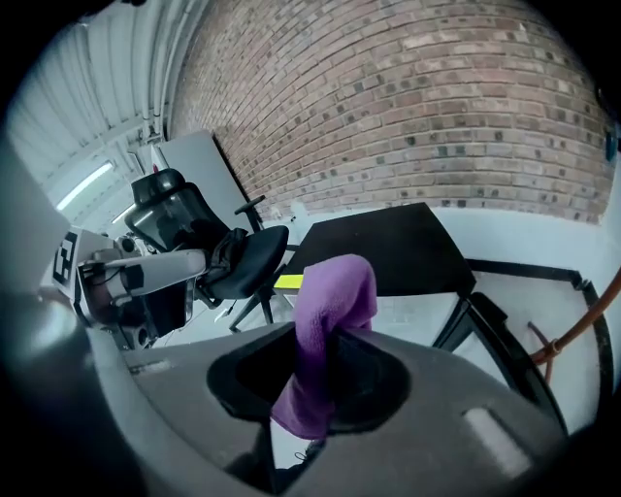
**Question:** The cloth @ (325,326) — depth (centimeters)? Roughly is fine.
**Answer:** 9 centimeters

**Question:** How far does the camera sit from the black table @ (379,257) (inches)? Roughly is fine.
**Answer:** 12 inches

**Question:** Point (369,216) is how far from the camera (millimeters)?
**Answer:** 453 millimeters

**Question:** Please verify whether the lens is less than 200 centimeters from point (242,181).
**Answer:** yes

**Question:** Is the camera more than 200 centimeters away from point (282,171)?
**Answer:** no

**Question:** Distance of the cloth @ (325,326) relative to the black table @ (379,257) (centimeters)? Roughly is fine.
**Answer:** 26 centimeters

